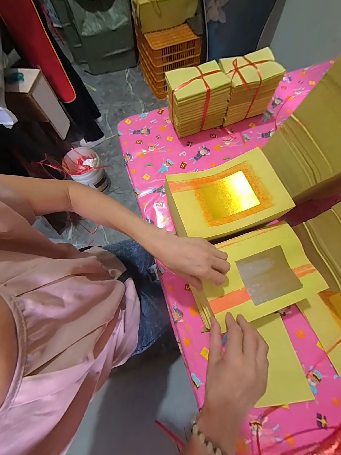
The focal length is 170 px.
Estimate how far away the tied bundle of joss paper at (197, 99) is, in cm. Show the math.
Edges: (192, 66), (207, 129)
Physical size ≈ 20.4 cm
Size in pixels = √((207 - 192)² + (129 - 66)²) = 65 px
Distance = focal length · physical size / size in pixels = 170 · 20.4 / 65 = 53.4 cm
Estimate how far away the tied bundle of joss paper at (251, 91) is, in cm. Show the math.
Edges: (268, 47), (222, 125)
Physical size ≈ 29.4 cm
Size in pixels = √((268 - 222)² + (125 - 47)²) = 91 px
Distance = focal length · physical size / size in pixels = 170 · 29.4 / 91 = 54.9 cm
